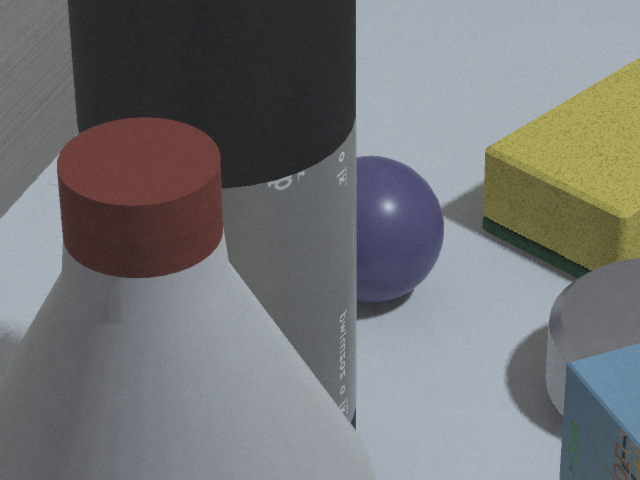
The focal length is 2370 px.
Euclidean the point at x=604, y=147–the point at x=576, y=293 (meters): 0.094
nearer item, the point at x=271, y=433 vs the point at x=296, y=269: point at x=271, y=433
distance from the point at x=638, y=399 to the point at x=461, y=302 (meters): 0.222
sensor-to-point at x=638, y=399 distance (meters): 0.708
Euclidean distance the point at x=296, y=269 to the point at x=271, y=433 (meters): 0.290
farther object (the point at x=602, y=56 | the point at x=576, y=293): point at x=602, y=56
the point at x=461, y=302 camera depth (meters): 0.925
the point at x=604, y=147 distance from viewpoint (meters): 0.943
